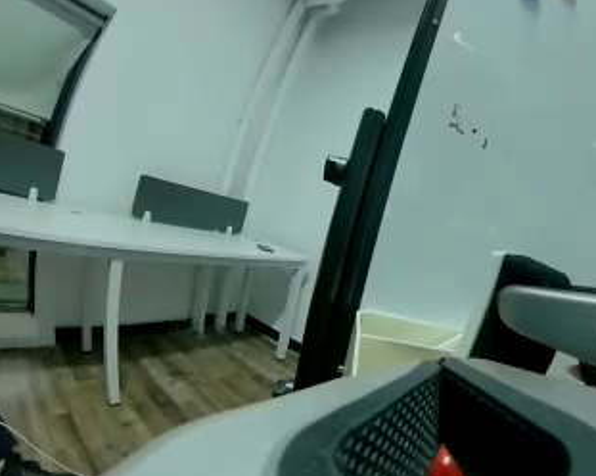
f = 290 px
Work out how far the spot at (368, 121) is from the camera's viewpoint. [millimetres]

227 millimetres.

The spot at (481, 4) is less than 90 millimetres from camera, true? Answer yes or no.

No.

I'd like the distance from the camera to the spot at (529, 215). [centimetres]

Approximately 21.0 centimetres.

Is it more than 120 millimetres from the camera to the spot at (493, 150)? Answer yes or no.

Yes.

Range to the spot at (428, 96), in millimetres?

Close to 226 millimetres.

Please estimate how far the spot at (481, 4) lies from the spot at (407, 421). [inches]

I get 14.3 inches.

